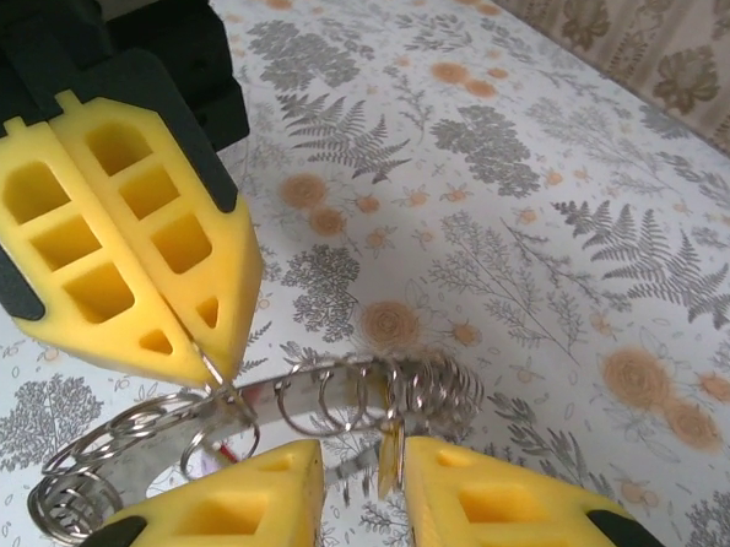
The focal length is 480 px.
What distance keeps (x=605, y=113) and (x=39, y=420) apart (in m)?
0.565

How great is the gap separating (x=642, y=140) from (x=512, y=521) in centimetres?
51.2

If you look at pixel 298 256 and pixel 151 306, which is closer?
pixel 151 306

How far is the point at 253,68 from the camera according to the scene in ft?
1.694

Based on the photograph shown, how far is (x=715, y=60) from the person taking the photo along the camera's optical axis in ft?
1.578

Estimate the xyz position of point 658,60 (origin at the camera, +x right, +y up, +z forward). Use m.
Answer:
(0.321, 0.233, 0.525)

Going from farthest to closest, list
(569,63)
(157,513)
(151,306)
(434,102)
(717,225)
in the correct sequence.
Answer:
(569,63)
(434,102)
(717,225)
(151,306)
(157,513)

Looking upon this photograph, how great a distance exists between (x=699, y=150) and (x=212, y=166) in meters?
0.532

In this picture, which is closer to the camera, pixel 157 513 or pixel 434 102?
pixel 157 513

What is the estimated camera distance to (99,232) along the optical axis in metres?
0.095

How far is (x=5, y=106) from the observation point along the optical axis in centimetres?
9.6

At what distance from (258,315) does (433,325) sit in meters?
0.126

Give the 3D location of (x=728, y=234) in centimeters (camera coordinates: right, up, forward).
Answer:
(31.3, 3.3, 41.3)

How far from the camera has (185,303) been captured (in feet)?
0.328

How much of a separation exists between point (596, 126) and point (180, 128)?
1.606 feet

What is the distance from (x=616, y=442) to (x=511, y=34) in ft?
1.604

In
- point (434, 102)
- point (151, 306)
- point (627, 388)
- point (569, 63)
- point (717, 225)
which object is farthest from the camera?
point (569, 63)

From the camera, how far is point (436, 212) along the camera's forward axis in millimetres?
408

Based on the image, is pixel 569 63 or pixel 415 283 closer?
pixel 415 283

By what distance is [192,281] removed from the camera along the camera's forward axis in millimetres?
101

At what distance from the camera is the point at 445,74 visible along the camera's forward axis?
1.736 feet

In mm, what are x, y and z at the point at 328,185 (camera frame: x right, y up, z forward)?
(-32, 77, 420)

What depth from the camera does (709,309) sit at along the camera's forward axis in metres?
0.366
